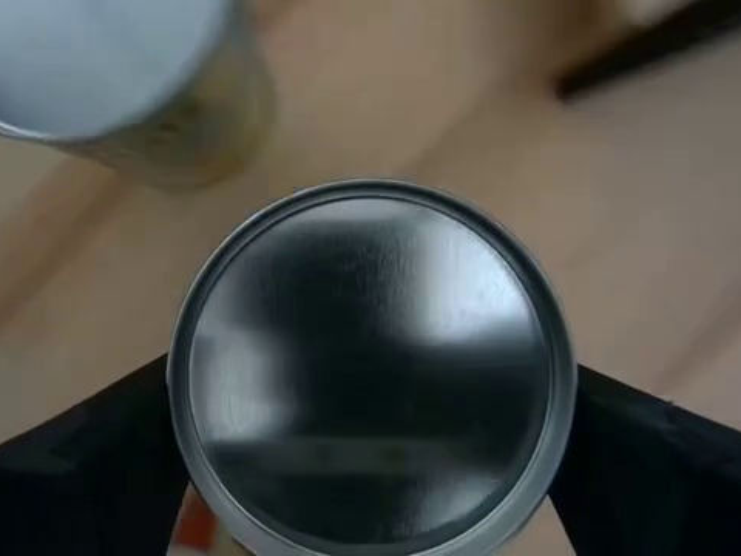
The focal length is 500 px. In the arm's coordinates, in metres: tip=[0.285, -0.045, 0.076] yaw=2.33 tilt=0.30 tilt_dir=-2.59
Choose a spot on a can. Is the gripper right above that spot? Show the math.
Can: at (374, 368)
Going straight down, the gripper lands at: (367, 370)
Gap right in the image ≈ -0.004 m
Gap up in the image ≈ 0.008 m
Image right, in the arm's axes = (cos(yaw), sin(yaw)) = (cos(2.33), sin(2.33)) = (-0.688, 0.725)
Image up, in the arm's axes = (-sin(yaw), cos(yaw)) = (-0.725, -0.688)
Move = gap right × image right + gap up × image up = -0.004 × (-0.688, 0.725) + 0.008 × (-0.725, -0.688) = (-0.003, -0.008) m
Goal = tip + move = (0.285, -0.045) + (-0.003, -0.008) = (0.282, -0.053) m
Length of the move = √((-0.003)² + (-0.008)²) = 0.009 m
Lined up (within 0.02 m)? 0.009 < 0.02, so yes
